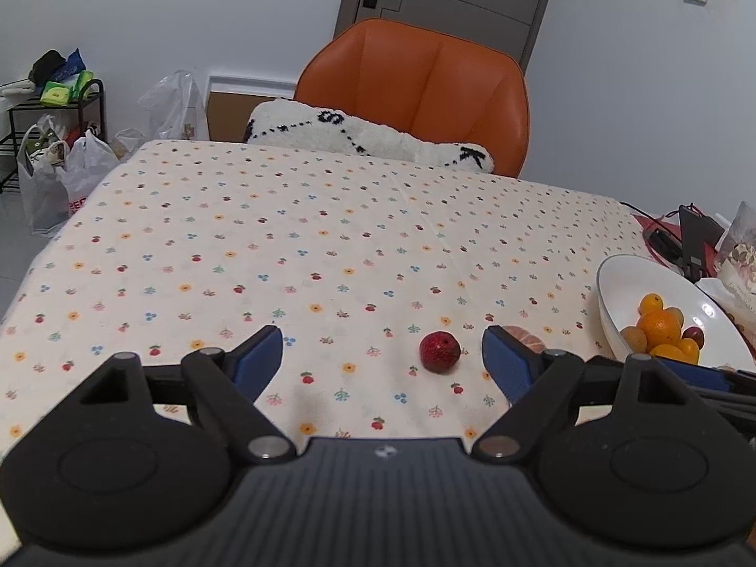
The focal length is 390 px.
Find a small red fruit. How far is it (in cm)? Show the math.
Pixel: (439, 349)
Opposite edges: (433, 332), (446, 371)
Apparent size = √((446 - 433)² + (371 - 332)²) = 41 px
Actual size ≈ 2.5 cm
Depth = focal length × actual size / apparent size = 390 × 2.5 / 41 = 23.8 cm
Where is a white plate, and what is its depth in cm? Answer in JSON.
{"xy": [624, 277], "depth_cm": 32.4}
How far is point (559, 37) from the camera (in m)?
1.402
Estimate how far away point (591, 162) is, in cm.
125.1
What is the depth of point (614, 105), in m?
1.128
